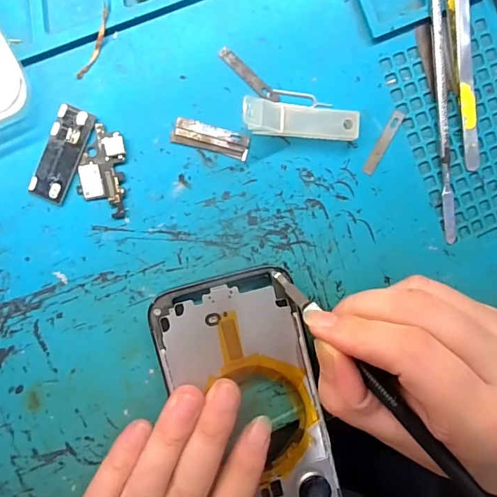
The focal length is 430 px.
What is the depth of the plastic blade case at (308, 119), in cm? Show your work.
Endpoints: (242, 114), (359, 131)
Actual span ≈ 5.5 cm
Span in pixels = √((359 − 242)² + (131 − 114)²) = 118 px
Distance from the camera = focal length × actual span / span in pixels = 430 × 5.5 / 118 = 20.0 cm
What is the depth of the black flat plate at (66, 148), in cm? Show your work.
Endpoints: (79, 109), (44, 199)
Actual span ≈ 4.4 cm
Span in pixels = √((79 − 44)² + (199 − 109)²) = 97 px
Distance from the camera = focal length × actual span / span in pixels = 430 × 4.4 / 97 = 19.5 cm
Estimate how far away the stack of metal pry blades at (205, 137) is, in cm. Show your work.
Endpoints: (173, 128), (248, 148)
Actual span ≈ 3.7 cm
Span in pixels = √((248 − 173)² + (148 − 128)²) = 78 px
Distance from the camera = focal length × actual span / span in pixels = 430 × 3.7 / 78 = 20.4 cm
